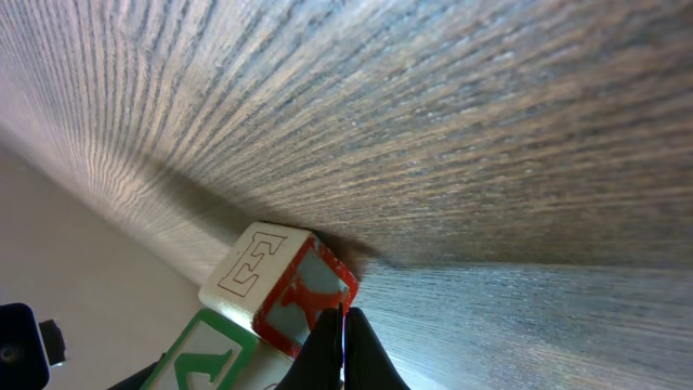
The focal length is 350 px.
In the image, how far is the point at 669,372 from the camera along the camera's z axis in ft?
0.203

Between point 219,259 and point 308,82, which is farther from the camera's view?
point 219,259

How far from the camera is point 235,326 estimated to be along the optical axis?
0.093 metres

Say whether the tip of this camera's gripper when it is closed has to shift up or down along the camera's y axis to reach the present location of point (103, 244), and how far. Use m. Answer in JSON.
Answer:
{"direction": "down", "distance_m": 0.047}

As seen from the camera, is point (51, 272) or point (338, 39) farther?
point (51, 272)

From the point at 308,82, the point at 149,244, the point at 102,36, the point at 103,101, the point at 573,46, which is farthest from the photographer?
the point at 149,244

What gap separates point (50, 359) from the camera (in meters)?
0.164

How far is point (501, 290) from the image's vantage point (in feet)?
0.231

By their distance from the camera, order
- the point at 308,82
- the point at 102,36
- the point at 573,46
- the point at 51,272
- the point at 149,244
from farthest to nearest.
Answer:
the point at 51,272 > the point at 149,244 > the point at 102,36 > the point at 308,82 > the point at 573,46

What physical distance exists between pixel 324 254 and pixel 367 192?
0.038 m

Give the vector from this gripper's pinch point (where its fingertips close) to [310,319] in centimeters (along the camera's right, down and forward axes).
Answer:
(-0.9, -0.1, 0.2)

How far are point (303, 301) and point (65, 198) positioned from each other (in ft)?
2.009

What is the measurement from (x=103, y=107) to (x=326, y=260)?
86 millimetres

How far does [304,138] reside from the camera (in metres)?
0.064

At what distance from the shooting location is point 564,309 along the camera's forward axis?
0.208 feet

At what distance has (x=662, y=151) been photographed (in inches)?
1.30

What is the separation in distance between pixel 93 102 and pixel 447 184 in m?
0.116

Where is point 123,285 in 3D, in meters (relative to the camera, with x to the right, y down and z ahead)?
(-0.365, 0.152, 0.580)

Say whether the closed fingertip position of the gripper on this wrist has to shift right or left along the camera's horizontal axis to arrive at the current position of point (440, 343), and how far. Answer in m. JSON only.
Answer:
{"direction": "right", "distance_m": 0.034}

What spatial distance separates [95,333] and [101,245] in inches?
5.44

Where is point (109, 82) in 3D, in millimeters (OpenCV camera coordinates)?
(-61, -29, 92)

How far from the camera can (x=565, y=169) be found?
40 millimetres

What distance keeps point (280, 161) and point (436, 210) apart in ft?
0.115

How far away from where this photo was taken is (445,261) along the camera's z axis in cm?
7.3

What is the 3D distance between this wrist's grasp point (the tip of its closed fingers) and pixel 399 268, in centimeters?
2.3

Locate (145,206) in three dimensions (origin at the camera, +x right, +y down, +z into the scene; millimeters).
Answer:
(-127, 8, 224)

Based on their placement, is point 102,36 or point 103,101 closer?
point 102,36
